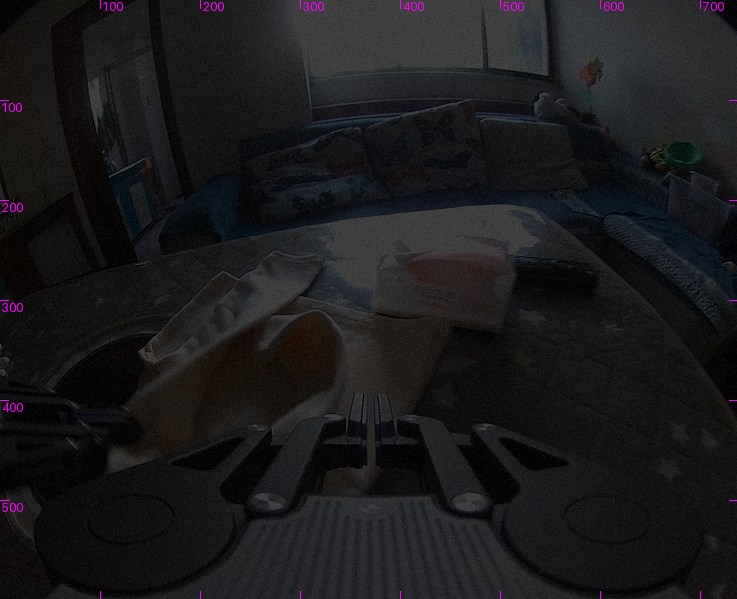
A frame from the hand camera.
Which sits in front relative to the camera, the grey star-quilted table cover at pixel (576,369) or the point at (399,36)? It looks like the grey star-quilted table cover at pixel (576,369) is nearer.
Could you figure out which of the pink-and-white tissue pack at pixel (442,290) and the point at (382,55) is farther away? The point at (382,55) is the farther one.
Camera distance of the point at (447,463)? Maybe 6.9 cm.
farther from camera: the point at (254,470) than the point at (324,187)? no
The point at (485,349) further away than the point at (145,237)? no
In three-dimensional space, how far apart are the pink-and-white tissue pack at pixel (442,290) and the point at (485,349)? Looks like 6.2 cm.
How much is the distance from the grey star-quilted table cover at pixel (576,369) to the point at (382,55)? I get 274.8 cm.
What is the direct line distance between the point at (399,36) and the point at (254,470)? Straight line: 293.2 cm.
